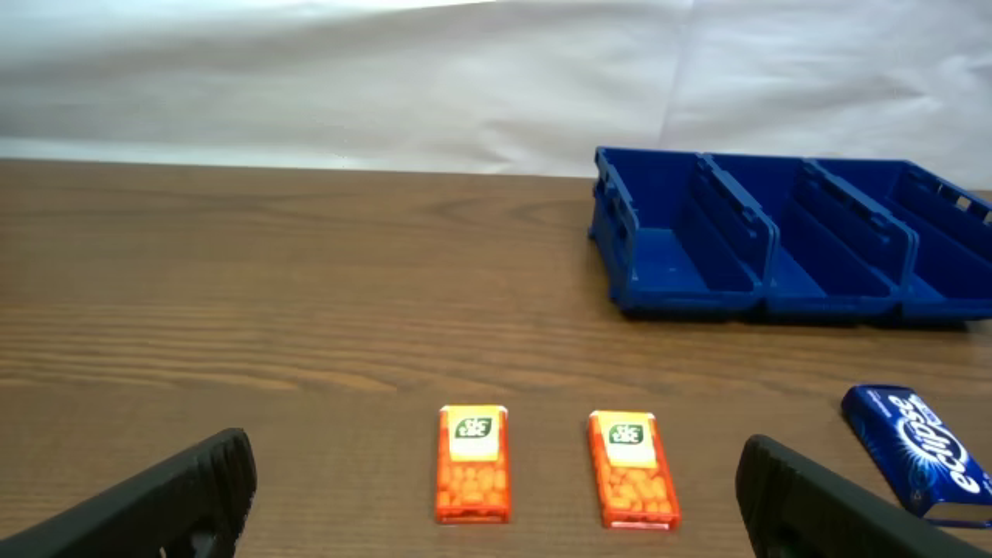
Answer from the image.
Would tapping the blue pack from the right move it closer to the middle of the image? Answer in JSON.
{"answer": "yes"}
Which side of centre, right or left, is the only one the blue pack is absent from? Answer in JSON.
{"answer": "left"}
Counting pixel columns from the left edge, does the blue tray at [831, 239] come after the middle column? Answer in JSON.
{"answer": "yes"}
